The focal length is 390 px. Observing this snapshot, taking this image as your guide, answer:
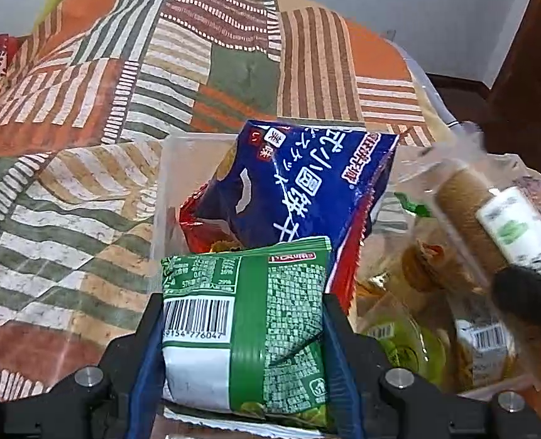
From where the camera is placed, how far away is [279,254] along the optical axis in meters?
0.118

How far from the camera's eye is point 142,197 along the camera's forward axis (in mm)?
266

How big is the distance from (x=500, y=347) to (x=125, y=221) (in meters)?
0.234

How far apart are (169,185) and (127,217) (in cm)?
7.5

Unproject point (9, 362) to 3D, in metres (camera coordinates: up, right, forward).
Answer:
(-0.080, -0.140, 0.164)

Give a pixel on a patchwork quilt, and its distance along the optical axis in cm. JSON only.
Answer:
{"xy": [45, 190], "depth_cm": 23.8}

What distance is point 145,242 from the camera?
23.5 centimetres

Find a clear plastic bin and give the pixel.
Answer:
(166,177)

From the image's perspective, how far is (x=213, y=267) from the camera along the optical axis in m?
0.114

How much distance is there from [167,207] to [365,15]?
1.704m

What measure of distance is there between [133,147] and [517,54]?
2249mm

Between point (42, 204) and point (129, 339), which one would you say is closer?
point (129, 339)

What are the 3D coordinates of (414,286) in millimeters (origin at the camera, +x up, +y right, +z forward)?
(-40, 84, 212)

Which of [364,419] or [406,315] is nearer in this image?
[364,419]

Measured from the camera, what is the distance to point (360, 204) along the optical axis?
0.492ft

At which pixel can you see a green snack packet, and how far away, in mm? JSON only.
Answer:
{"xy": [246, 334], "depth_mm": 99}

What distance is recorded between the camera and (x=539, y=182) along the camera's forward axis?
0.701 ft

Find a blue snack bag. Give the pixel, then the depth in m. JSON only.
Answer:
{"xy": [296, 190], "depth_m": 0.151}

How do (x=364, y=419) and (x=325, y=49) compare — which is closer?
(x=364, y=419)

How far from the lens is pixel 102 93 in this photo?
0.385 m

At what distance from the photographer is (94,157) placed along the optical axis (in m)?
0.275
